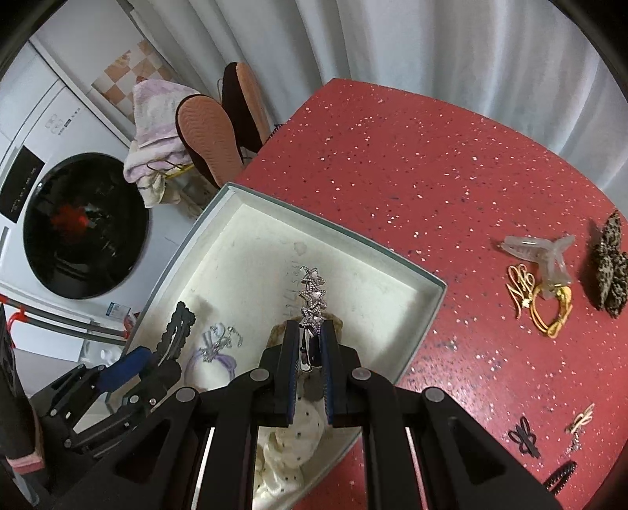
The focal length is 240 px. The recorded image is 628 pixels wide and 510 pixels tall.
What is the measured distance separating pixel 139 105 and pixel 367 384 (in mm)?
584

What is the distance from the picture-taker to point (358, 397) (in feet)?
0.224

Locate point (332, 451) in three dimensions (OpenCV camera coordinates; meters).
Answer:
(0.017, 0.132, 0.137)

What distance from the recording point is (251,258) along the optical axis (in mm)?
210

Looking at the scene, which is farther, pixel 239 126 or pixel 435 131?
pixel 239 126

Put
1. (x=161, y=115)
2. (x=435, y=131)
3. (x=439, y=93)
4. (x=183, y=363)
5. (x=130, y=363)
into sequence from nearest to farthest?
1. (x=130, y=363)
2. (x=183, y=363)
3. (x=435, y=131)
4. (x=439, y=93)
5. (x=161, y=115)

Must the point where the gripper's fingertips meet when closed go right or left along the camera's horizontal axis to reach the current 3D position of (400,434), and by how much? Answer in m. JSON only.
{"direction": "right", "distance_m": 0.022}

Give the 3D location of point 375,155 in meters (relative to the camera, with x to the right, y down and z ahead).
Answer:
(0.068, -0.114, 0.222)

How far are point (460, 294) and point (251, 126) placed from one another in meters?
0.492

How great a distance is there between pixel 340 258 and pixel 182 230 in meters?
0.873

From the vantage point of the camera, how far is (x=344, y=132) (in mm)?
244

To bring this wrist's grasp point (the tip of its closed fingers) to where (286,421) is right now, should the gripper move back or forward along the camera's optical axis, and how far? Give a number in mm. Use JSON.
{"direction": "back", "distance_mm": 67}

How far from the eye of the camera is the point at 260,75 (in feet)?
1.359

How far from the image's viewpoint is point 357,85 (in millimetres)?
278

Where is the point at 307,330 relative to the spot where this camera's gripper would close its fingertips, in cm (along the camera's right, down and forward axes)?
(-0.1, -0.4, -0.8)

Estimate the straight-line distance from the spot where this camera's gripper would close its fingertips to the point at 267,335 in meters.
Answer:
0.064

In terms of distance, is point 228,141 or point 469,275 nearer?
point 469,275

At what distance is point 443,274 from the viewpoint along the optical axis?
168 mm

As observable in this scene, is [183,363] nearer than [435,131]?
Yes

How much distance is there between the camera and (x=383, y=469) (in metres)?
0.039

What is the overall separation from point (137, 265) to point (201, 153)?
0.603m

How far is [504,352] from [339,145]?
25.3 centimetres

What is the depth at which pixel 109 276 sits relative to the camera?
2.111ft

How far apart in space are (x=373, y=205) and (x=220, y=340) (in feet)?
0.577

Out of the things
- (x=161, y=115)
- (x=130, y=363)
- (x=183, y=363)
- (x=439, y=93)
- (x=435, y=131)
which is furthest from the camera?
(x=161, y=115)

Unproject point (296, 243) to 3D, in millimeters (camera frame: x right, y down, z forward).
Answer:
(-9, -20, 204)

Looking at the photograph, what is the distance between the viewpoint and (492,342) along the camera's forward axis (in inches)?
5.45
